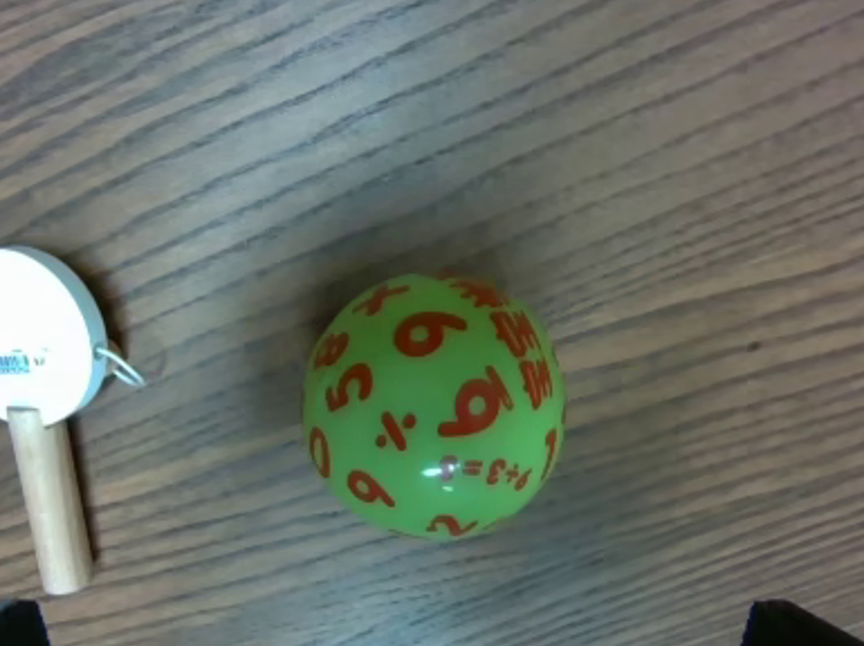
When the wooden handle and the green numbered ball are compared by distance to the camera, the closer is the green numbered ball.
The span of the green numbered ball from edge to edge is 59 millimetres.
